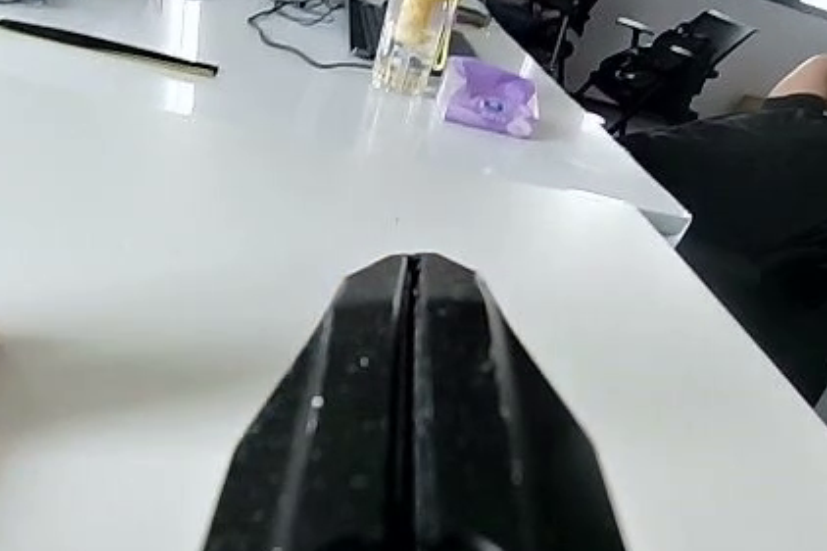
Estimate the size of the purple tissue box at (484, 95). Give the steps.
Actual size ~ 12.5 cm
Opposite edges: (441, 84), (536, 108)
Apparent size = sqrt((536 - 441)**2 + (108 - 84)**2) = 98 px
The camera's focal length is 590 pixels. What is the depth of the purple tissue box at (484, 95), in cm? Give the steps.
Depth = focal length * actual size / apparent size = 590 * 12.5 / 98 = 75.3 cm
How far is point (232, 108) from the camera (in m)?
0.592
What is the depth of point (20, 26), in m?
0.612
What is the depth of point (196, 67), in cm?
65.5
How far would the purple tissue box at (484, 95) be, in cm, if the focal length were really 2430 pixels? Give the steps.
Depth = focal length * actual size / apparent size = 2430 * 12.5 / 98 = 309.9 cm
